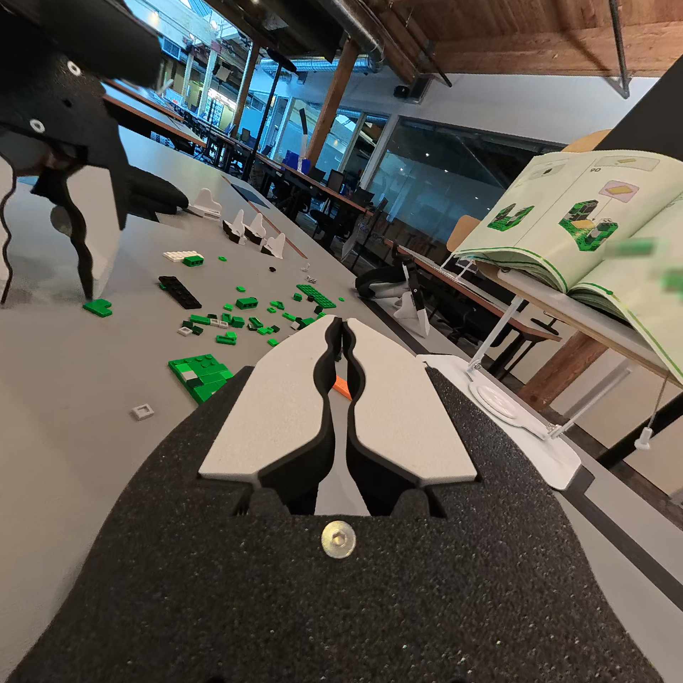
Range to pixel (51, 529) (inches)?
4.3in.

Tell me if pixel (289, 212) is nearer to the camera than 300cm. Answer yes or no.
No.

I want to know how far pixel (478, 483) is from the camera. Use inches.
2.5in.

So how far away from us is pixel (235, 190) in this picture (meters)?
1.107m.

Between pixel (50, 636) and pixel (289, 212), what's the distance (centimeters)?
433.9cm.

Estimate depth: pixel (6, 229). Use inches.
6.6in.

